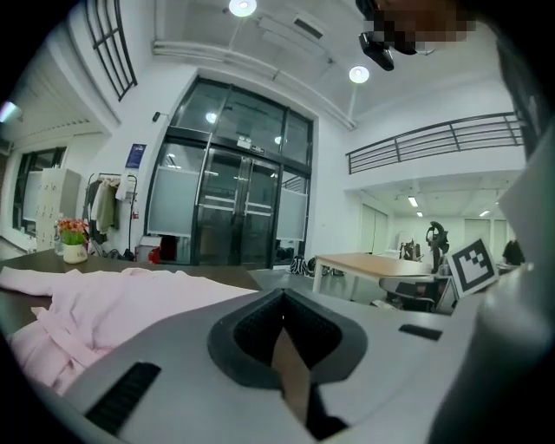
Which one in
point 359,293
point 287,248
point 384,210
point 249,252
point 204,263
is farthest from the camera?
point 384,210

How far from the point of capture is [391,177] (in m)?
2.481

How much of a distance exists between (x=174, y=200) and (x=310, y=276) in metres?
3.105

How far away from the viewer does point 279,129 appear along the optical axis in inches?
118.52

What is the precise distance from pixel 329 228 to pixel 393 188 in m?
2.116

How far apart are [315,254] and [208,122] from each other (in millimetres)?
3919

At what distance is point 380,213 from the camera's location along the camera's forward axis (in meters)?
5.286

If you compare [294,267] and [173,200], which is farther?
[294,267]

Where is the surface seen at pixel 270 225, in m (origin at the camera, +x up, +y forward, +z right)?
(-0.049, 2.905, -0.194)

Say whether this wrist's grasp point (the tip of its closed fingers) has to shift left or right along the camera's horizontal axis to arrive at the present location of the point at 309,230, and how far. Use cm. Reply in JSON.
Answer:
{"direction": "right", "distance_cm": 73.3}

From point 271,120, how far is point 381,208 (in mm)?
5687

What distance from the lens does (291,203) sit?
10.456ft

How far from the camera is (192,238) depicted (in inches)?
82.85

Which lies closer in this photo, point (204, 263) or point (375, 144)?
point (204, 263)

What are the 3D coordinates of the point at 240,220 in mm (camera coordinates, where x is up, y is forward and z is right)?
(62, 2582, -789)

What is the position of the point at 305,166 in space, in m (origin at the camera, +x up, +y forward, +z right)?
(1.526, 3.259, 0.684)

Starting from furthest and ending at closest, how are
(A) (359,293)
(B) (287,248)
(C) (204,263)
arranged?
(B) (287,248), (C) (204,263), (A) (359,293)

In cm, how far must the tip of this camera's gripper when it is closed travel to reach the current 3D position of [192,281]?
47.0

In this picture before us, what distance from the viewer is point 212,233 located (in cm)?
233.2

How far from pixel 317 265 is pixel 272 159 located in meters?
2.486

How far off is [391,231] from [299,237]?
6159 mm

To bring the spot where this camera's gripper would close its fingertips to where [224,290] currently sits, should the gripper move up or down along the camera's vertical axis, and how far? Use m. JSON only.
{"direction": "down", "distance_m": 0.180}

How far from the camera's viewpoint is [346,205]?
3727 mm

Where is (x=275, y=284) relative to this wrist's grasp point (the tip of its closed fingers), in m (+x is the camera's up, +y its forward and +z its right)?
(-1.013, 2.049, -0.085)

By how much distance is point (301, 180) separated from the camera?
3370 millimetres

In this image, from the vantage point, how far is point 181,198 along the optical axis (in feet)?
6.806

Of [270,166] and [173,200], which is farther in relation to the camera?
[270,166]
